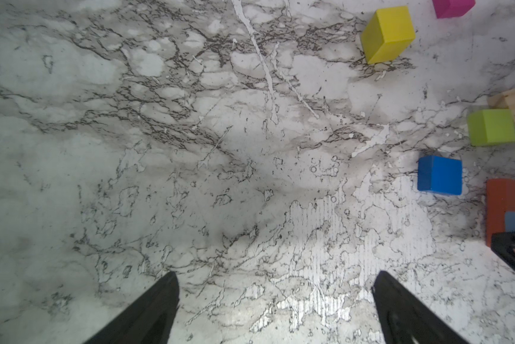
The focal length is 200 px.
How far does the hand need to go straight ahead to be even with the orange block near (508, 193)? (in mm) 87 millimeters
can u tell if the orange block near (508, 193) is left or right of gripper right
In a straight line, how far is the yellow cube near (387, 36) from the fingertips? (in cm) 20.1 centimeters
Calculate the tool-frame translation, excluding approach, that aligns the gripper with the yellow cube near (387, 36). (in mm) 99 millimeters to the right, 105 millimeters up
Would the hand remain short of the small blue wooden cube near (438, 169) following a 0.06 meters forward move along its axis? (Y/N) Y
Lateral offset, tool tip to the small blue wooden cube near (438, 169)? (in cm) 14.6 centimeters to the right
